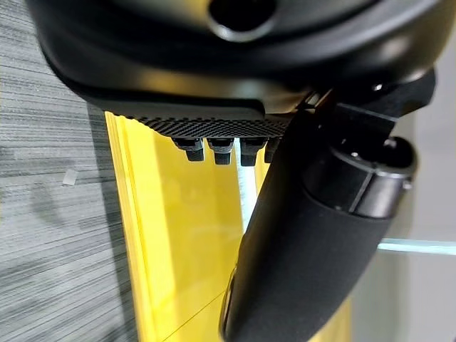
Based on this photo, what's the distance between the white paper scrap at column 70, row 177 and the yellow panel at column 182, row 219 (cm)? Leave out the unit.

32.1

